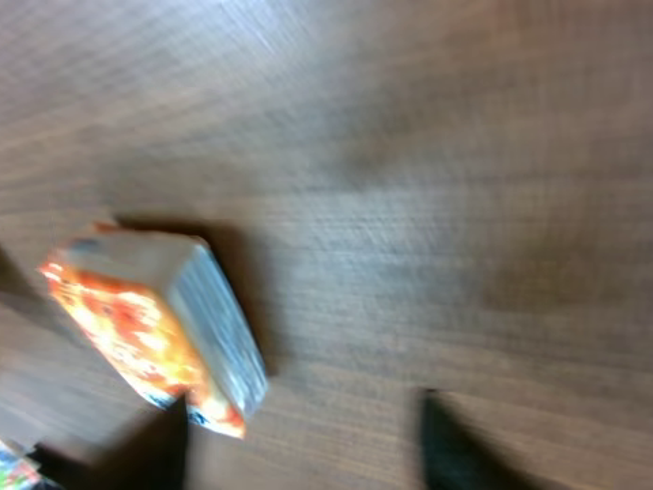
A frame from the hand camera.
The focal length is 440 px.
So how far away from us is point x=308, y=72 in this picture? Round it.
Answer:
8cm.
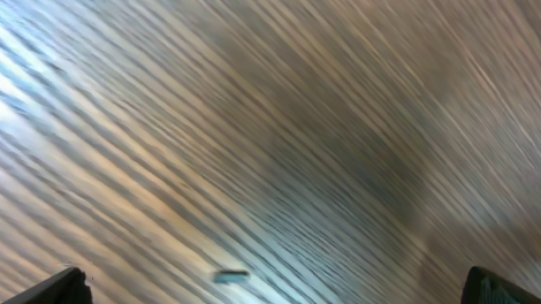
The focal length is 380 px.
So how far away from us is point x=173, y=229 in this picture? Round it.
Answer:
13cm.
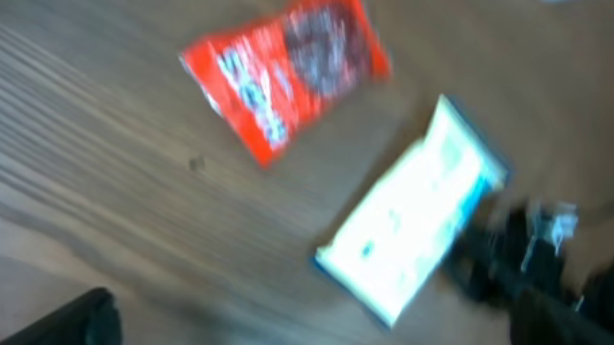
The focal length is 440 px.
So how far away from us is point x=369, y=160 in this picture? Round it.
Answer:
46cm.
